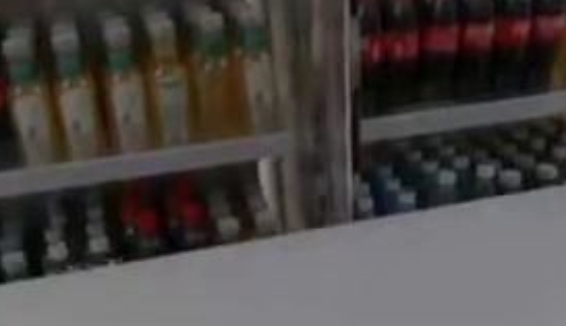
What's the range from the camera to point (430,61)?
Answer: Its depth is about 120.6 centimetres.
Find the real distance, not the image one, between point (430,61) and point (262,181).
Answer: About 39.5 centimetres apart.
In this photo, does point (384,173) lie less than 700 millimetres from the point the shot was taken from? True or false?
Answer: false
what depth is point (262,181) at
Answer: Its depth is about 136.5 centimetres.
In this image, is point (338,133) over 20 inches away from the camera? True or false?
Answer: true
